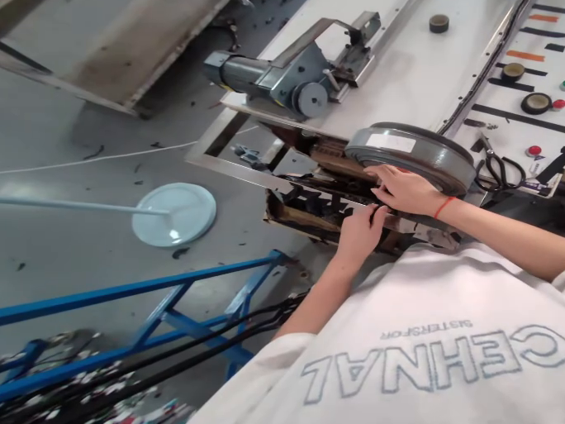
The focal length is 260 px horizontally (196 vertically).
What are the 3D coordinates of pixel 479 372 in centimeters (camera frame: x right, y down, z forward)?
(11.2, 13.3, 13.8)

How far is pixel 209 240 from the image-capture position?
1.925 m

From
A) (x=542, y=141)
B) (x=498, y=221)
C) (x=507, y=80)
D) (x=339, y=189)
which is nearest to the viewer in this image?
(x=498, y=221)

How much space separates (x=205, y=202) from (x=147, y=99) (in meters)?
1.057

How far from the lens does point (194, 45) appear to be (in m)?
2.074

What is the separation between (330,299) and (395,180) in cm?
24.3

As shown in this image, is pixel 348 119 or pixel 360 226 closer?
pixel 360 226

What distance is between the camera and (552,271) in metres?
0.223

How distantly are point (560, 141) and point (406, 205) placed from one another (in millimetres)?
388

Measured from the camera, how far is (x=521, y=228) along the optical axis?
247 millimetres

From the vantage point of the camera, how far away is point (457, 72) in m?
0.466

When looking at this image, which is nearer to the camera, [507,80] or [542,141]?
[542,141]

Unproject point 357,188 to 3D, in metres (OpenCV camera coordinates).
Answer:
(0.258, -0.116, 0.990)

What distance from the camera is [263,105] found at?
707mm

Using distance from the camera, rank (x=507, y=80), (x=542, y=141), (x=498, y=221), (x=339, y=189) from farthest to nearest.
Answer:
(x=339, y=189) → (x=507, y=80) → (x=542, y=141) → (x=498, y=221)

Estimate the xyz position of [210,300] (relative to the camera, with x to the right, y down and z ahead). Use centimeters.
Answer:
(-34.0, 62.1, 180.6)

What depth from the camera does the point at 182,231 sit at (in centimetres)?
199.1

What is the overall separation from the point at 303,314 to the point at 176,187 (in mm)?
1882

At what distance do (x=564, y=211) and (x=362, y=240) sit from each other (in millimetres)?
1239

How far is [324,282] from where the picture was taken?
0.411 m

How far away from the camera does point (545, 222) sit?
0.925 metres

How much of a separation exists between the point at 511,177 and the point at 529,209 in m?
0.873
